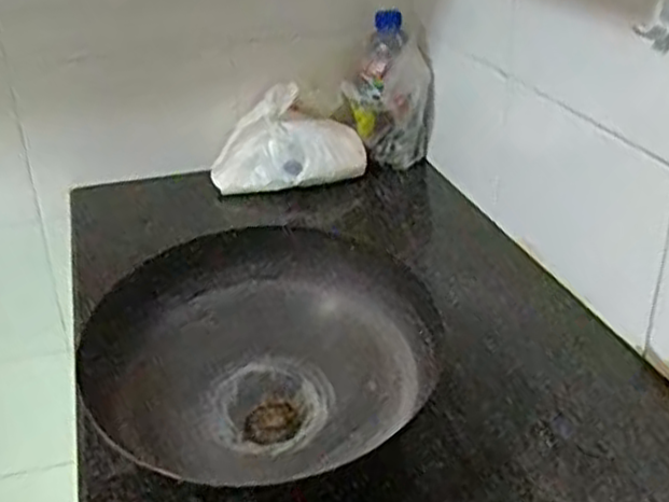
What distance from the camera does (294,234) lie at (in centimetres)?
82.6

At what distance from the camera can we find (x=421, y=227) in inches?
49.82

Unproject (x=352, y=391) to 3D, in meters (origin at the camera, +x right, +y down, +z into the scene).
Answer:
(0.017, 0.134, 0.772)

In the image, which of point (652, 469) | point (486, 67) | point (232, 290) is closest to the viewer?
point (652, 469)

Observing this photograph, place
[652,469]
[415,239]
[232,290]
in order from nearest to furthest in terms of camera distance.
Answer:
[652,469] < [232,290] < [415,239]

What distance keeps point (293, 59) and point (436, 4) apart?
45.8 cm

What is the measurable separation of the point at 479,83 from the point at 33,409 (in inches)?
38.01

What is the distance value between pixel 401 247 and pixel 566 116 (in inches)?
12.57

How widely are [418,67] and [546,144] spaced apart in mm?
212

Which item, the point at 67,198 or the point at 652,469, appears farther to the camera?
the point at 67,198

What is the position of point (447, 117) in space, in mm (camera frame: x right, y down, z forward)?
(167, -196, 1198)

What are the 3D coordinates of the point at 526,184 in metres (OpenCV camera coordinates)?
(0.275, -0.095, 1.172)

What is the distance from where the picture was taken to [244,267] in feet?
2.685

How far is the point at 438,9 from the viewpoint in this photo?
1.126 meters

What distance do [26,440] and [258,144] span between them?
2.457 feet

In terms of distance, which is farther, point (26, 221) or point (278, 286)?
point (26, 221)

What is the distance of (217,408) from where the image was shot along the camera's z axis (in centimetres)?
76.6

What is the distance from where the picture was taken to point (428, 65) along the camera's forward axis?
116.9 centimetres

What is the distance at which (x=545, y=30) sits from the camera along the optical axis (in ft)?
3.340

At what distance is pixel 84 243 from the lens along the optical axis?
1122mm

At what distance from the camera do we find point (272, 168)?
114.5 cm

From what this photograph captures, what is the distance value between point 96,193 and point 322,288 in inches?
20.15

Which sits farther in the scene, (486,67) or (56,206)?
(56,206)
